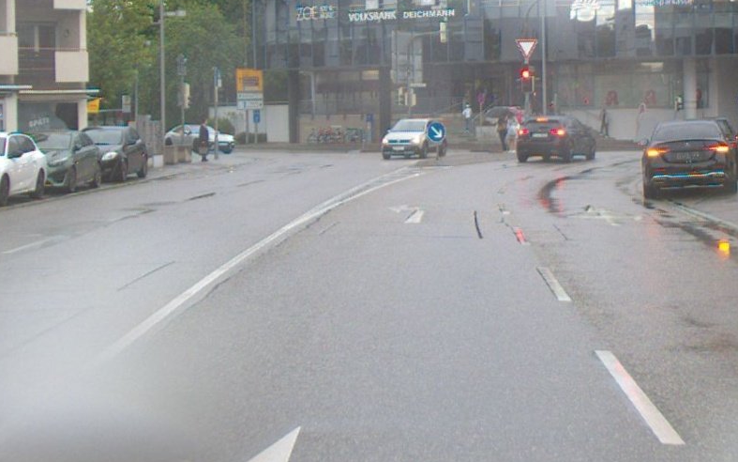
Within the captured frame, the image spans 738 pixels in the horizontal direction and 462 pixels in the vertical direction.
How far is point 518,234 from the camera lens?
20.8 m

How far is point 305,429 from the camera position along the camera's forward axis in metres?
7.45

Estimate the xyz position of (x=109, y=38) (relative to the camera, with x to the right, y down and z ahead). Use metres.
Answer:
(-12.14, -8.55, 70.93)

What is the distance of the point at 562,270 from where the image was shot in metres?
15.8

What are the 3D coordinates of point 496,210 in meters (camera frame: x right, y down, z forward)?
(2.15, -0.33, 25.54)

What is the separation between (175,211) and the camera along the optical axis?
27.1 metres

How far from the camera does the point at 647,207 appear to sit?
2693cm

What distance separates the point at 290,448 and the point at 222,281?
703cm

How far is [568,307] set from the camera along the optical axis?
41.6 feet

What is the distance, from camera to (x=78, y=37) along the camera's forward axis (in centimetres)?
6109

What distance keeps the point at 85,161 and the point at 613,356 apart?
29256 mm

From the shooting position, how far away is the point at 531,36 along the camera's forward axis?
2296 inches

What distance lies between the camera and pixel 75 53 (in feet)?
198

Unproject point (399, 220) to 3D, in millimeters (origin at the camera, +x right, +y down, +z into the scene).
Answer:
(481, -155, 23150)
